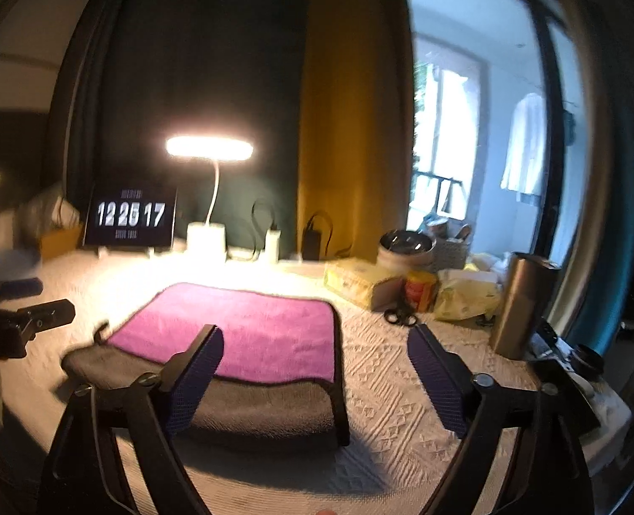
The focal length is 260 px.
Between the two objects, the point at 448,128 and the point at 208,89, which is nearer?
the point at 208,89

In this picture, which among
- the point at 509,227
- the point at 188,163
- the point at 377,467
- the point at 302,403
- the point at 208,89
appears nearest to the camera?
the point at 377,467

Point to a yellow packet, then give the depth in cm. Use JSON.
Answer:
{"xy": [466, 298], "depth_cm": 38.3}

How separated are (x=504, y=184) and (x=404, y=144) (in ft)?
5.266

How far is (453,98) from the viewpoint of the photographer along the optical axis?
1.910 meters

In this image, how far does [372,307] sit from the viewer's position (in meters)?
0.431

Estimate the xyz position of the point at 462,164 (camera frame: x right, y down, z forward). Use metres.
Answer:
(1.372, -0.865, 2.056)

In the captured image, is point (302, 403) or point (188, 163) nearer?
point (302, 403)

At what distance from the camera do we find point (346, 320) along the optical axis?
0.396m

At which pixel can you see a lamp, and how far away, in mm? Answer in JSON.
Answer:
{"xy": [209, 147], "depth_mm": 398}

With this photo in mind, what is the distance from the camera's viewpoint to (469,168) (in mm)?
2011

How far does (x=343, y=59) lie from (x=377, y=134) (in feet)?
0.662

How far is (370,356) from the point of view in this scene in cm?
31.5

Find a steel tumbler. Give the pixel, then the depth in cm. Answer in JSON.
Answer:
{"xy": [520, 302], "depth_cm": 27.9}

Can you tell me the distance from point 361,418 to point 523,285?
27.6 cm

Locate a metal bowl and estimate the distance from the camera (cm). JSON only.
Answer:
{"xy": [405, 241], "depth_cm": 54.0}

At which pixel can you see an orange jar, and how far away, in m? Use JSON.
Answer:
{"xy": [420, 290], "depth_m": 0.432}

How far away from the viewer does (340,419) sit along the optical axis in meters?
0.178

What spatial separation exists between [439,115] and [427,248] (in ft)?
7.569

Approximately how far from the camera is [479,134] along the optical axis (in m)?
1.840

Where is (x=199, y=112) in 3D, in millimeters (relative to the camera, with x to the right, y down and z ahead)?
(-281, -346, 506)

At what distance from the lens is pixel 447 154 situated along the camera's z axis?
215.2 centimetres
